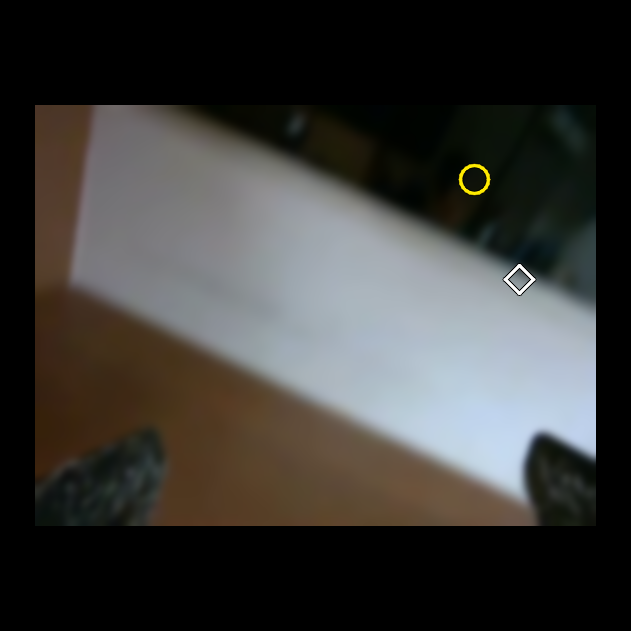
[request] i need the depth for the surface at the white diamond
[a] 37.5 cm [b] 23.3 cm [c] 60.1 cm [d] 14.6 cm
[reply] c
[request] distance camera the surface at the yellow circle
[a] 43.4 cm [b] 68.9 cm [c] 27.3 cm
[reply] b
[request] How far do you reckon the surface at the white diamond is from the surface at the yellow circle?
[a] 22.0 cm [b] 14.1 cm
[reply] a
